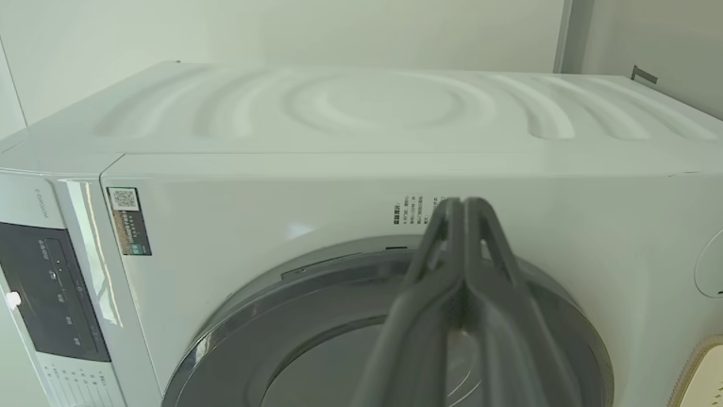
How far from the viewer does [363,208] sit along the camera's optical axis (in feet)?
1.35

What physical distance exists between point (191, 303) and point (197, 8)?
660 millimetres

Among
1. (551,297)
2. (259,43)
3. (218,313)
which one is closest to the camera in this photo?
(551,297)

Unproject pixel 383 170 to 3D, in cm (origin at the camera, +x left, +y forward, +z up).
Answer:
(-2.0, 40.9, 2.9)

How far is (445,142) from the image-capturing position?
0.46 meters

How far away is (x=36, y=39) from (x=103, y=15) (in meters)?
0.14

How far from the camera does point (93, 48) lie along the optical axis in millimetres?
970

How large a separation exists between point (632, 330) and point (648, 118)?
0.829 ft

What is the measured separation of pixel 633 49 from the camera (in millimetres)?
792

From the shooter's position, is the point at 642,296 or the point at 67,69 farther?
the point at 67,69

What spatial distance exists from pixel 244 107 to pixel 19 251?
10.11 inches

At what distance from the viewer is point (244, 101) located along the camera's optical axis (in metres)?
0.59

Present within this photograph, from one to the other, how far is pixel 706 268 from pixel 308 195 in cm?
39.8

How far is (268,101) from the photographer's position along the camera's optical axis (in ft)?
1.92

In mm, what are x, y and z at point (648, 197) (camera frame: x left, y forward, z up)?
(-263, 381, 5)

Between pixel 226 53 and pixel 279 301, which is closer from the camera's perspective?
pixel 279 301

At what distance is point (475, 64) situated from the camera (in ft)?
3.05

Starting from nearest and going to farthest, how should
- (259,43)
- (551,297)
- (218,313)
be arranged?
(551,297) < (218,313) < (259,43)

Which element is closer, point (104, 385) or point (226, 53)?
point (104, 385)

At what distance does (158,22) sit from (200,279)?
2.206 feet

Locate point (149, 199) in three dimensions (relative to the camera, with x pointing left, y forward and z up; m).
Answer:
(0.175, 0.420, 0.003)

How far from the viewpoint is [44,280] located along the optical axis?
470mm

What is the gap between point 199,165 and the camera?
42.0 cm
